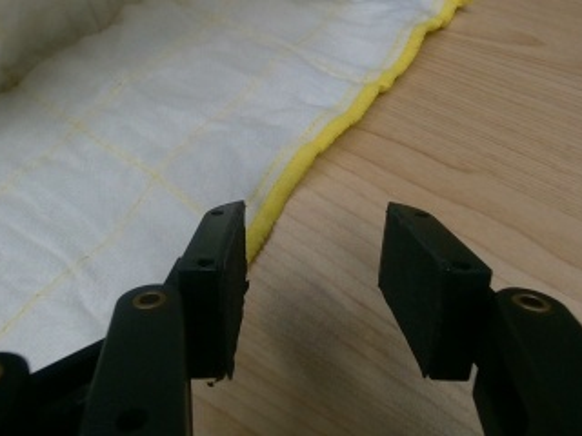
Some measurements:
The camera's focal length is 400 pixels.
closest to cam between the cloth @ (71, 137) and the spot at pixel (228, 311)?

spot at pixel (228, 311)

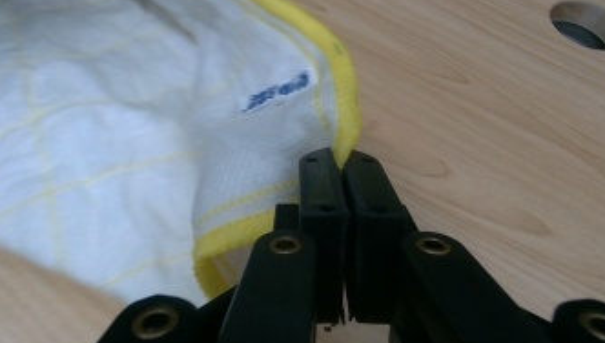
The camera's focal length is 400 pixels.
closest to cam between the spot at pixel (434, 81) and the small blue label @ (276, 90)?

small blue label @ (276, 90)

